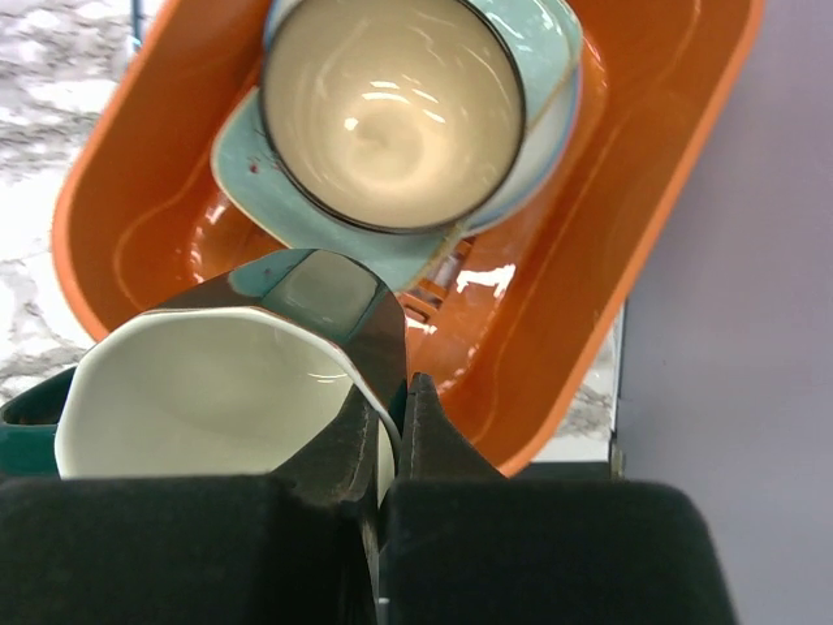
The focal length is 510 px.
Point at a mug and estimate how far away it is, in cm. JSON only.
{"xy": [221, 380], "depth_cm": 15.4}
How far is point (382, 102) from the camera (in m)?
0.287
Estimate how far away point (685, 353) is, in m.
0.428
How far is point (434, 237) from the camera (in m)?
0.287
